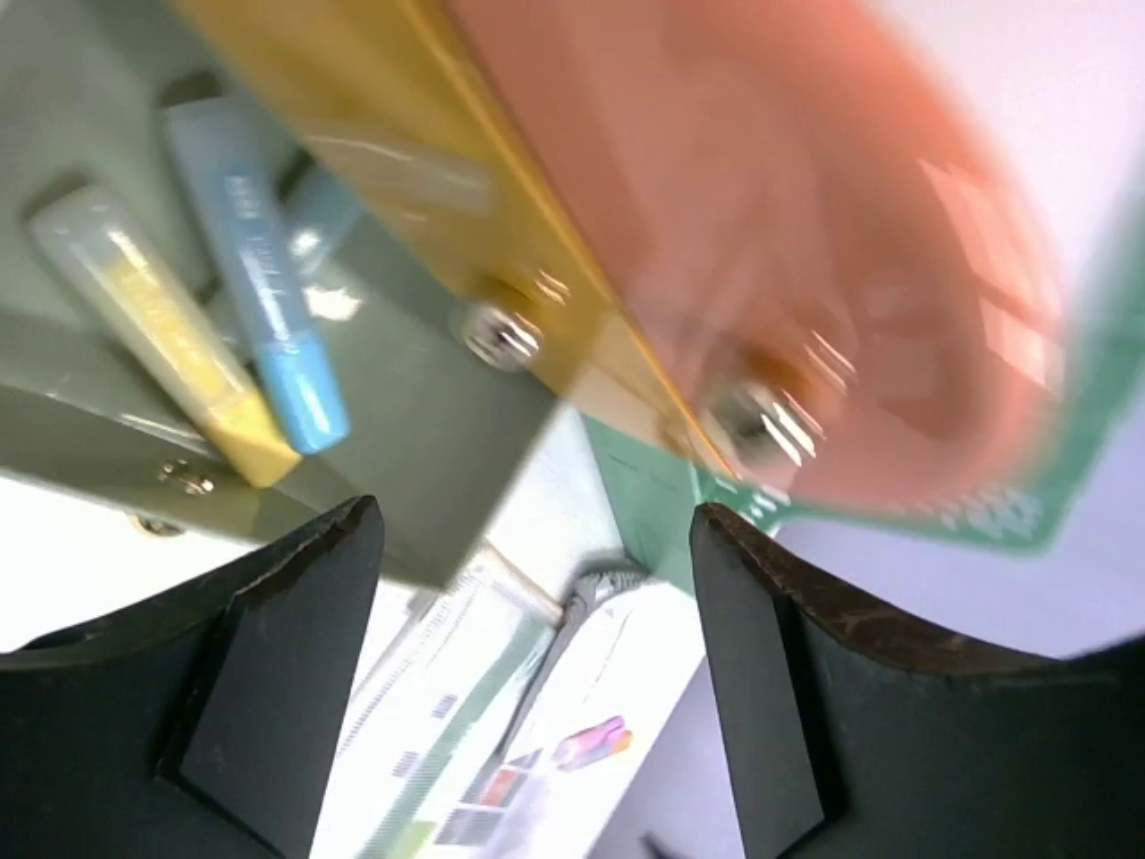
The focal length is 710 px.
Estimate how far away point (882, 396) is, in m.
0.129
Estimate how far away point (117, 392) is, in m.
0.226
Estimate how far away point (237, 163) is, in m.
0.211
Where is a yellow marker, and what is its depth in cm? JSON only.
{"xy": [90, 233], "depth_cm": 19.1}
